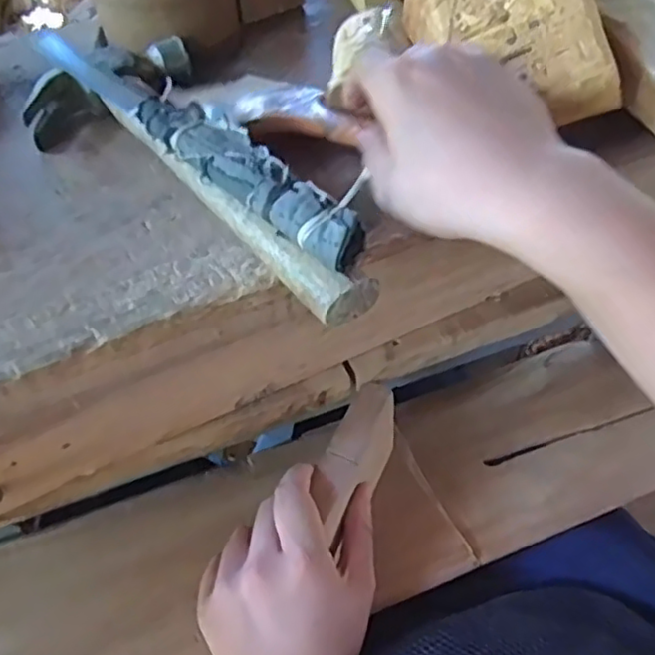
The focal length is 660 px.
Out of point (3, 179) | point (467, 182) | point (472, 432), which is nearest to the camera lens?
point (467, 182)

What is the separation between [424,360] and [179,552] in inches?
8.15

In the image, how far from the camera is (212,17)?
1.670 feet

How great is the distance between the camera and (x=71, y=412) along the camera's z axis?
1.187 ft

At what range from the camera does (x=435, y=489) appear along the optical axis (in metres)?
0.460

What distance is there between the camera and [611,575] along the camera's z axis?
401 mm

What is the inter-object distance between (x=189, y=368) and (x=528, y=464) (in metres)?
0.260

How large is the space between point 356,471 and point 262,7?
1.264 ft

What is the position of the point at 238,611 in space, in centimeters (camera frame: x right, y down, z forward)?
(-4.7, 15.0, 34.2)

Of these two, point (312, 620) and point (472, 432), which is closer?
point (312, 620)

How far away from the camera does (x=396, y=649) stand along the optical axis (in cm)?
35.4

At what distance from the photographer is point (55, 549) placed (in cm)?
43.8

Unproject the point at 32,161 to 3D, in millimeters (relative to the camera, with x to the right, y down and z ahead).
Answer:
(-185, -103, 438)

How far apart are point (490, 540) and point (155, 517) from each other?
0.753 ft

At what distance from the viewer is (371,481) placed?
0.417 meters

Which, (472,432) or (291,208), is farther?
(472,432)

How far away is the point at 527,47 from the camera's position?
385mm

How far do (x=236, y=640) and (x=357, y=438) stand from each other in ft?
0.447

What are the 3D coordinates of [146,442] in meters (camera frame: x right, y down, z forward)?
(-0.108, 0.070, 0.401)

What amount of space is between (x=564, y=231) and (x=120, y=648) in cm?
33.5

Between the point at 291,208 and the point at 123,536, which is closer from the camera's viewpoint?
the point at 291,208

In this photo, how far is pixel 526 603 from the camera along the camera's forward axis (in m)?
0.356

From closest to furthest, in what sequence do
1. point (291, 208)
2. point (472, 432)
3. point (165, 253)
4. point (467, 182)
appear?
point (467, 182) < point (291, 208) < point (165, 253) < point (472, 432)
